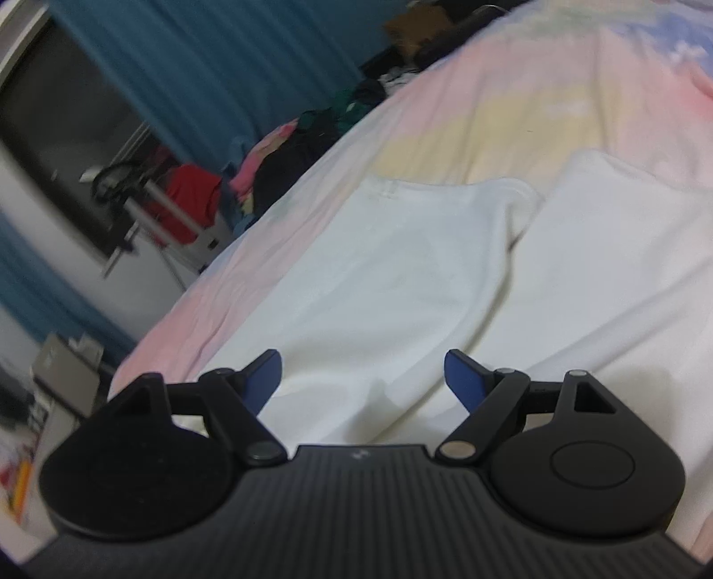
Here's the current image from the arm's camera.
Measured in 3D, the distance from the spot at column 165, row 209 to the spot at column 333, row 205 is 1.10 m.
Along the camera's viewing axis, the spot at column 393, row 91 is 1.21 m out.
Looking at the spot at column 165, row 209 and the spot at column 171, row 155, what sits nearer the lens is the spot at column 165, row 209.
Of the spot at column 333, row 205 and the spot at column 159, row 42, the lower depth value goes to the spot at column 333, row 205.
From the viewpoint of this photo, the spot at column 321, row 77 is 1.50 m away.
In this image, the depth of the spot at column 522, row 59 is roughly 0.43 m.
